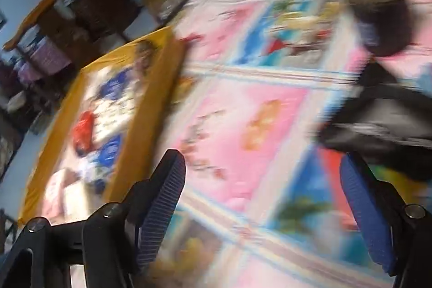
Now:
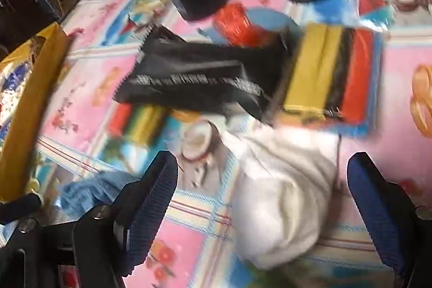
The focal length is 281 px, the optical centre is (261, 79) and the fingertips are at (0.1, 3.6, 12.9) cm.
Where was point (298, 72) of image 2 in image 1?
out of view
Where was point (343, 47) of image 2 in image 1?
out of view
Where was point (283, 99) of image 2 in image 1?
out of view
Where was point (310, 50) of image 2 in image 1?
out of view
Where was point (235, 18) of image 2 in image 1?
out of view
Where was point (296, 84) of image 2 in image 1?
out of view
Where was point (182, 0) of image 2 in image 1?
[377, 31]
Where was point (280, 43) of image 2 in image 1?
out of view
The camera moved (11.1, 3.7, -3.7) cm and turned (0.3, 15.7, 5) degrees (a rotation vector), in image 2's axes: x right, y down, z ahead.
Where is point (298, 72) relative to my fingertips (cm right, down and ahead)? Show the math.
In image 1: out of view, so can't triangulate
Depth by eye: about 16.9 cm
Right of the camera = (x - centre x) * depth / focal length = (298 - 261) * 16.9 / 281 = 2.2 cm
Down from the camera = (y - centre y) * depth / focal length = (72 - 79) * 16.9 / 281 = -0.4 cm
From the fingertips = (right, down, depth) - fingertips = (2.2, -0.4, 16.9) - (0.1, 3.6, 12.9) = (2.1, -4.0, 4.0) cm
Is that point where the fingertips would close? no
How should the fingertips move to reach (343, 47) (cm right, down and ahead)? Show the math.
In image 1: out of view, so can't triangulate
Depth by eye: about 18.0 cm
Right of the camera: about 5.5 cm
Down from the camera: about -2.2 cm
From the fingertips = (right, down, depth) - fingertips = (5.5, -2.2, 18.0) - (0.1, 3.6, 12.9) = (5.4, -5.8, 5.1) cm
Is that point where the fingertips would close? no
